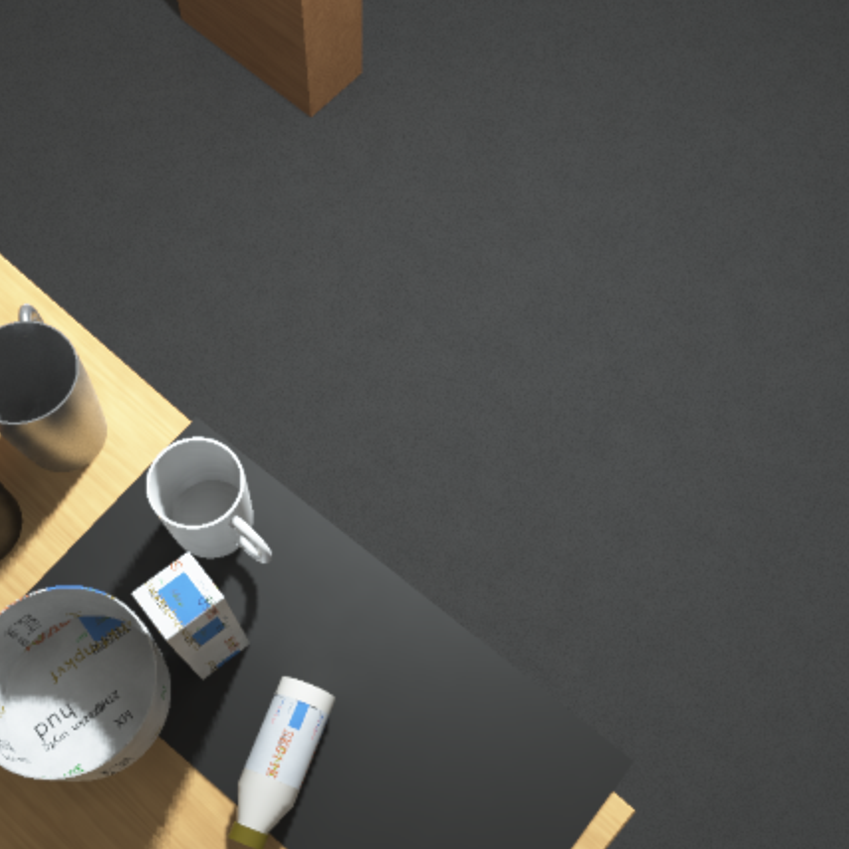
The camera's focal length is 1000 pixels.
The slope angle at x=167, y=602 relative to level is 0°.
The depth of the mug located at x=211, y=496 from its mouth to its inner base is 3.4 inches.
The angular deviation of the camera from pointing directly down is 24°.
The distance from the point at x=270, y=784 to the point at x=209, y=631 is 5.2 inches.
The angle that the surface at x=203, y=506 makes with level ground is 0°.
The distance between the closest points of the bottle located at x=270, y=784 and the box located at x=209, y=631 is 1.8 inches.
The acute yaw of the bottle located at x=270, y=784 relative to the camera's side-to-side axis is 70°.
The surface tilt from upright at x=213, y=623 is 0°.
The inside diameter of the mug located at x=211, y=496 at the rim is 3.0 inches.
